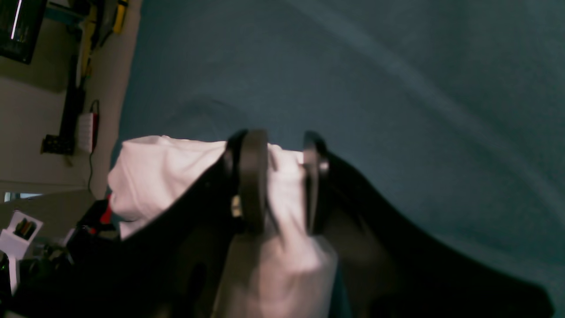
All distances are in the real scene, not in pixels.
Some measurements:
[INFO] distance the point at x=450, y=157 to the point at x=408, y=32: 0.071 meters.
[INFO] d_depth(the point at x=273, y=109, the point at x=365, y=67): 0.048 meters.
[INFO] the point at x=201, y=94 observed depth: 0.270 meters.
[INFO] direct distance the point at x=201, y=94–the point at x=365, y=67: 0.188 meters.
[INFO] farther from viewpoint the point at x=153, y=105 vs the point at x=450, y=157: The point at x=153, y=105.
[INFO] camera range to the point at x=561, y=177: 0.088 meters.
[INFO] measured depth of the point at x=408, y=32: 0.130 meters.
